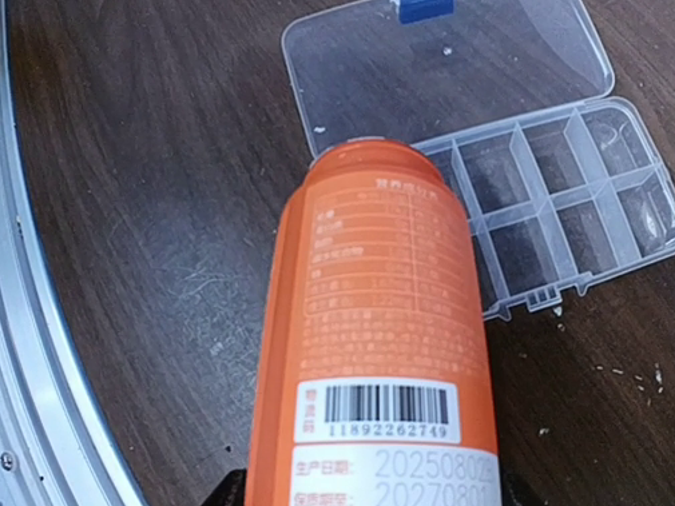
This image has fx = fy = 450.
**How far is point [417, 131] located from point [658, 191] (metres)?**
0.100 m

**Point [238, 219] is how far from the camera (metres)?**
0.187 m

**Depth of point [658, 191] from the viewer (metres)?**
0.139 m

